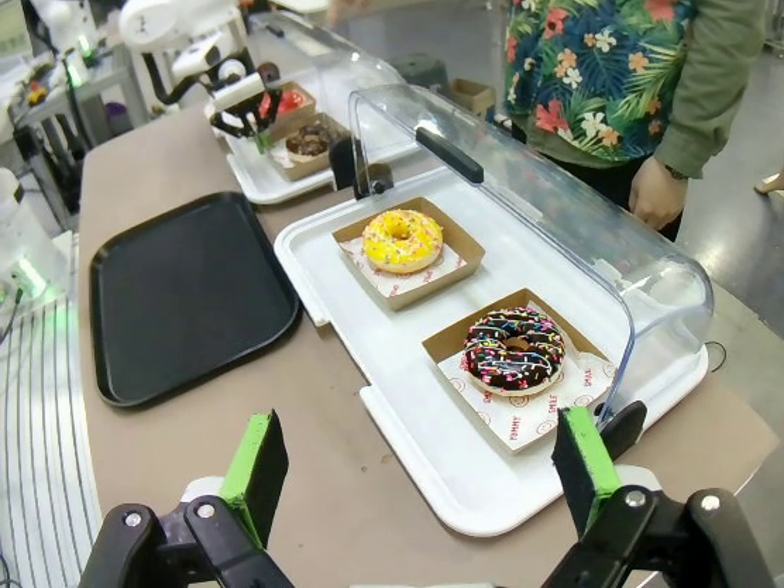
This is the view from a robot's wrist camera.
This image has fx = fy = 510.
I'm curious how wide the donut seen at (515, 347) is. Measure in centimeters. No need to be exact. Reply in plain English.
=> The true width of the donut seen at (515, 347) is 9 cm.
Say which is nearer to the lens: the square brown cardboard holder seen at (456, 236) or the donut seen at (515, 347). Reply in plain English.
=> The nearer to the camera, of the square brown cardboard holder seen at (456, 236) and the donut seen at (515, 347), is the donut.
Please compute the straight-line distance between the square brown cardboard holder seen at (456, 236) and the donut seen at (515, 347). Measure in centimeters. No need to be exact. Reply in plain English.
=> Measured point to point, the square brown cardboard holder seen at (456, 236) and the donut seen at (515, 347) are 19 cm apart.
